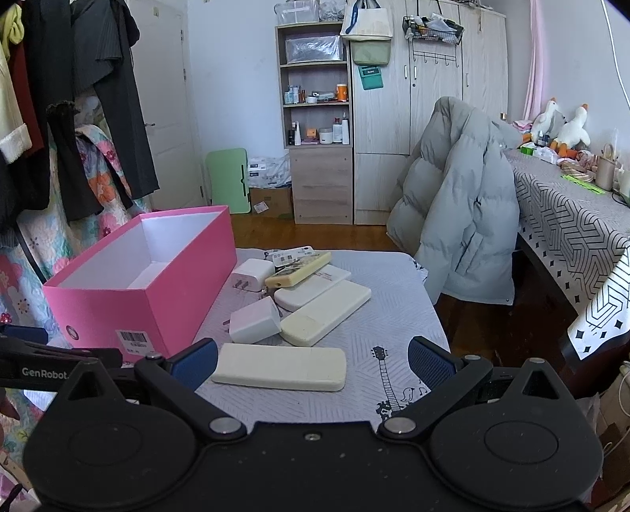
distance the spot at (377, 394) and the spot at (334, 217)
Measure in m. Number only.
2.027
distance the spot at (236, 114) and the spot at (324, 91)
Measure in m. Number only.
0.752
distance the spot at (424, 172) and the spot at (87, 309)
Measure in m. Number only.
1.023
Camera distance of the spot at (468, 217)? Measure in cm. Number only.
75.7
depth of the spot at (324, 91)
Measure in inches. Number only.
77.3
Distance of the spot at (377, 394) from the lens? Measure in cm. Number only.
26.5
